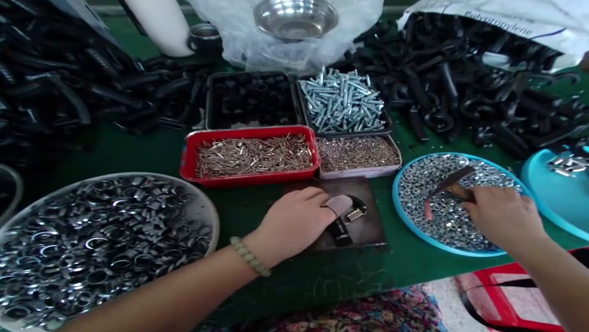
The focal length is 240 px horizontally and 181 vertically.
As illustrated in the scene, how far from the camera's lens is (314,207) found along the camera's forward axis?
281mm

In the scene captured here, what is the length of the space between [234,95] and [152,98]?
14.8cm

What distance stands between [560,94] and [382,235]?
76.1 centimetres

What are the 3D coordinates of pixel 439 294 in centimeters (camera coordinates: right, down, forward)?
(64.7, 76.5, 91.6)

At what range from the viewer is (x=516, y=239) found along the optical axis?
0.816ft

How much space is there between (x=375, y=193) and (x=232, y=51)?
51.7cm

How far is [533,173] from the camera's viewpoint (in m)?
0.42

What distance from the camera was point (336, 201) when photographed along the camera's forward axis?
29.0 cm

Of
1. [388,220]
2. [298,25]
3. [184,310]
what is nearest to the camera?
[184,310]

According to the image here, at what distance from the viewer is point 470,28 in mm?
630

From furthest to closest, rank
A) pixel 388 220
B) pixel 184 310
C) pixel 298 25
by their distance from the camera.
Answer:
pixel 298 25 > pixel 388 220 > pixel 184 310

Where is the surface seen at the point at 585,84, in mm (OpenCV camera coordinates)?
(822, -309, 586)

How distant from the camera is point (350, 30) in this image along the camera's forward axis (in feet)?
2.00

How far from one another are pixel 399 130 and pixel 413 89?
0.11 m

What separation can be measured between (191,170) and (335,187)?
0.735 ft

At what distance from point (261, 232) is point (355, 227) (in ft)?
0.50

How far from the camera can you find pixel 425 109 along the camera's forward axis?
495mm

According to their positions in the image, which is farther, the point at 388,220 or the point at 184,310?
the point at 388,220

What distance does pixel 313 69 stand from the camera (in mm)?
602

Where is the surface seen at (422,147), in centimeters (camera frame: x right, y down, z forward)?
(26.4, -5.0, 47.1)

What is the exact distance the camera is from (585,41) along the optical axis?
1.678 feet

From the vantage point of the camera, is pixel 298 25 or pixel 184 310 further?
pixel 298 25
